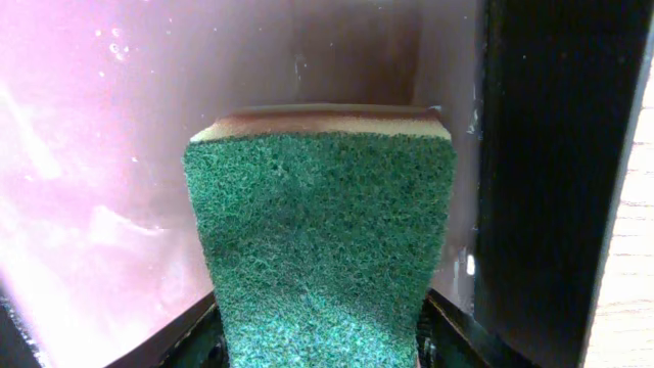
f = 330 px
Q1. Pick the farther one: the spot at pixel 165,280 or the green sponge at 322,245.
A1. the spot at pixel 165,280

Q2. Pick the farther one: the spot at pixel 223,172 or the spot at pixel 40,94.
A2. the spot at pixel 40,94

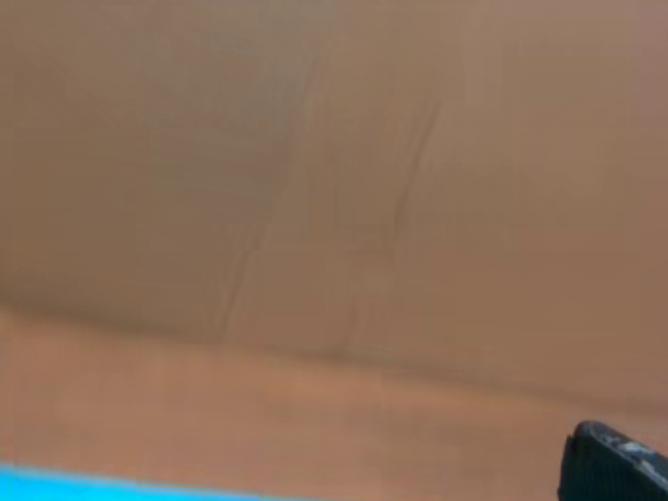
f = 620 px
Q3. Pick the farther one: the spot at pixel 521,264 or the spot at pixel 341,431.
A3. the spot at pixel 521,264

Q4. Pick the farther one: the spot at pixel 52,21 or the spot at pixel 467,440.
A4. the spot at pixel 467,440

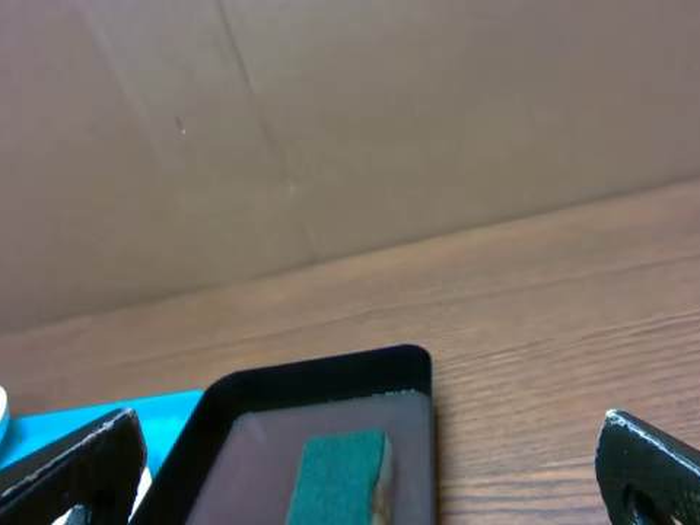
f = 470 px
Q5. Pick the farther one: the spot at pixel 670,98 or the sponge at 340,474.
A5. the spot at pixel 670,98

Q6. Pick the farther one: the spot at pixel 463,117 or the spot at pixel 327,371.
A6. the spot at pixel 463,117

